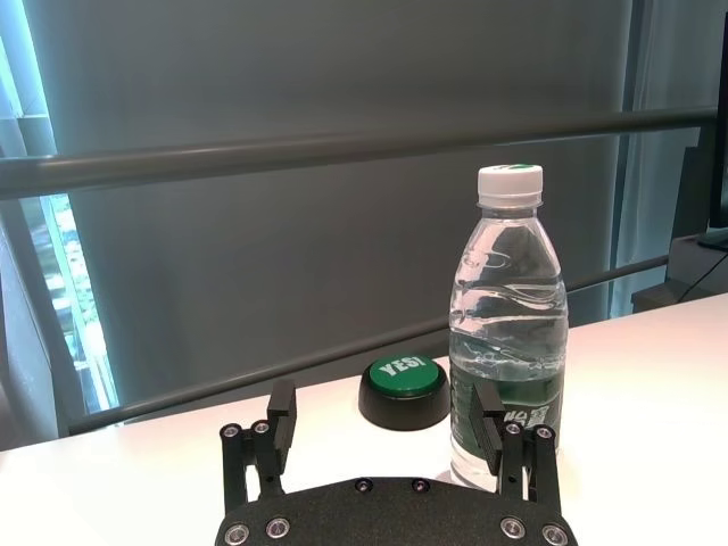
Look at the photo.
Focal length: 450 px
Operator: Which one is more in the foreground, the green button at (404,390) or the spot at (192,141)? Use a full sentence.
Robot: In the depth comparison of the green button at (404,390) and the spot at (192,141), the closer one is the green button at (404,390).
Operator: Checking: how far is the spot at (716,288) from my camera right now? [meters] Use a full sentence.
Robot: In camera coordinates, the spot at (716,288) has a depth of 0.99 meters.
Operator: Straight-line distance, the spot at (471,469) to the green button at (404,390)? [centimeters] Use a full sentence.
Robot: From the spot at (471,469) to the green button at (404,390) it is 13 centimeters.
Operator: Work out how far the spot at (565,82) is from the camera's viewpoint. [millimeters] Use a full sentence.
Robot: The spot at (565,82) lies at roughly 1101 millimeters from the camera.
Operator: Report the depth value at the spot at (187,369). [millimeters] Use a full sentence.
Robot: From the lens, the spot at (187,369) is about 914 millimeters away.
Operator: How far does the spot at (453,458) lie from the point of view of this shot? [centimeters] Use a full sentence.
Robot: The z-distance from the camera to the spot at (453,458) is 27 centimeters.
